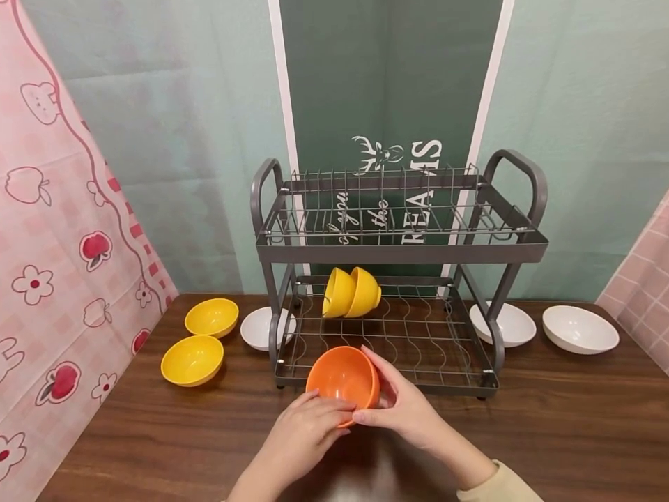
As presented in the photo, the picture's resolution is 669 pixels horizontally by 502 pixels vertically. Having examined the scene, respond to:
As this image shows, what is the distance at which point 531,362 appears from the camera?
63.2cm

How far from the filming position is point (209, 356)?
1.880 ft

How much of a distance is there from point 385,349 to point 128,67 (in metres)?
0.702

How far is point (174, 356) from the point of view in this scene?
1.854 feet

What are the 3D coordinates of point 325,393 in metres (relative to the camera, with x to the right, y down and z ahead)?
(-0.013, 0.219, 0.445)

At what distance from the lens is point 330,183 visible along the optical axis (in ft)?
1.930

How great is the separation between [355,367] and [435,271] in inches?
13.70

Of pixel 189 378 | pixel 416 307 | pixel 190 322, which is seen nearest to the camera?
pixel 189 378

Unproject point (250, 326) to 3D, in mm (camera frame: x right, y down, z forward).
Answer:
(-172, 171, 643)

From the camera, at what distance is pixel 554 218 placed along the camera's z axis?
65.0 centimetres

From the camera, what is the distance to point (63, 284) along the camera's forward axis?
484 mm

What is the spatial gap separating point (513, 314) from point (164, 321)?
75.9 centimetres

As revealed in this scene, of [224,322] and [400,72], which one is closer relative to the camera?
[400,72]

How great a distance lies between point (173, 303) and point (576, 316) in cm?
87.8

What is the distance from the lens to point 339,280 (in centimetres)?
61.0

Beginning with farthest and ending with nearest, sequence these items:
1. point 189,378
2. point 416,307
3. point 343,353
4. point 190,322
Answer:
point 416,307, point 190,322, point 189,378, point 343,353

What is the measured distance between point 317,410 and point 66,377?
419mm

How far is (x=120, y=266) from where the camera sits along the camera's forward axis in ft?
1.965

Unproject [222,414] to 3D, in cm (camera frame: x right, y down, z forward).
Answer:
(-19.3, 31.0, 53.6)

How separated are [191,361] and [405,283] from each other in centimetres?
46.3

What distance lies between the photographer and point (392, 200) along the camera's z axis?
0.628 m

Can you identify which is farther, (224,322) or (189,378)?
(224,322)

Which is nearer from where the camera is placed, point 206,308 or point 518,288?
point 206,308
